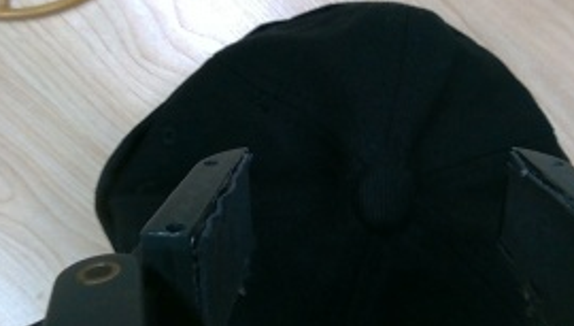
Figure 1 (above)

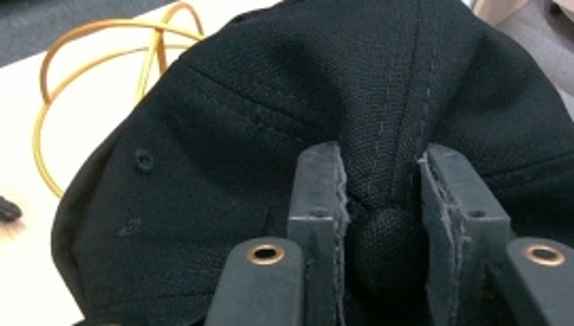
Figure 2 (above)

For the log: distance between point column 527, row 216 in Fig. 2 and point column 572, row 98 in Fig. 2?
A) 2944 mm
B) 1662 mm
B

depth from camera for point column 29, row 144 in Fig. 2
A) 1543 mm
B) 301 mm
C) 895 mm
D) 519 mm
D

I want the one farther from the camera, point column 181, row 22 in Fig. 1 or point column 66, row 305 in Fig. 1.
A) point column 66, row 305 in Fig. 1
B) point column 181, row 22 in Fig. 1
B

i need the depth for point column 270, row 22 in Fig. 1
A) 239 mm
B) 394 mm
A

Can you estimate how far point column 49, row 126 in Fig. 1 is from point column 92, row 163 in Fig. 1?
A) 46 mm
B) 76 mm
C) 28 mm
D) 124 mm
C

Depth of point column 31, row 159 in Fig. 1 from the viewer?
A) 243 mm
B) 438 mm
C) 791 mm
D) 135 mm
A

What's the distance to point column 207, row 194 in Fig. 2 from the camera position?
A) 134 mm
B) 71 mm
A

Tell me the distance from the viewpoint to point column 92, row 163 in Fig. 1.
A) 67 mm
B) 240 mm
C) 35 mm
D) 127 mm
B

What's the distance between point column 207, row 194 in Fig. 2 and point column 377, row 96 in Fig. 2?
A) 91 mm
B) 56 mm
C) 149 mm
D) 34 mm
B

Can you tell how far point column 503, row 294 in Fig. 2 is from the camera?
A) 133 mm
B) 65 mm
B

